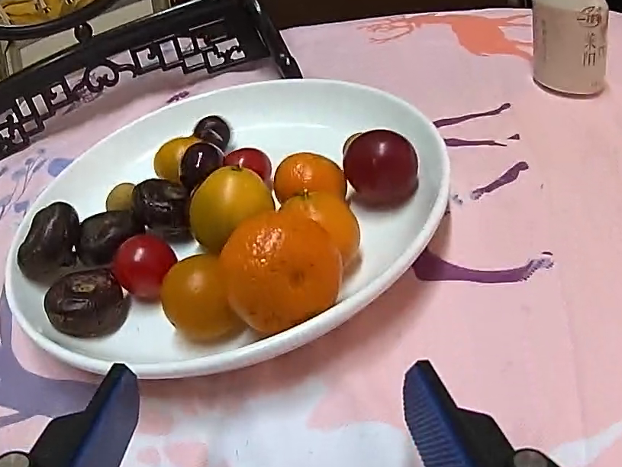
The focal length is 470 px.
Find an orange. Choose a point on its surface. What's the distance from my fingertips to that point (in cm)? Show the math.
Where the fingertips would meet: at (278, 379), depth ≈ 12.9 cm
Orange: at (278, 262), depth ≈ 16.2 cm
Ahead = object depth - fingertip depth = 16.2 - 12.9 = 3.3 cm
Right of the fingertips ≈ 0.0 cm
Down from the fingertips ≈ -3.2 cm
Distance = √(ahead² + right² + down²) = √(3.3² + 0.0² + (-3.2)²) = 4.6 cm
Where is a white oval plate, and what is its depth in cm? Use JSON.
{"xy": [304, 114], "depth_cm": 32.5}
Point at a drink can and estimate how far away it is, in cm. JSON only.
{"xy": [567, 7], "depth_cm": 26.1}
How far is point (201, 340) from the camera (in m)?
0.202
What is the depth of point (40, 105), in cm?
46.4
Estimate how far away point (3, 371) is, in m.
0.227
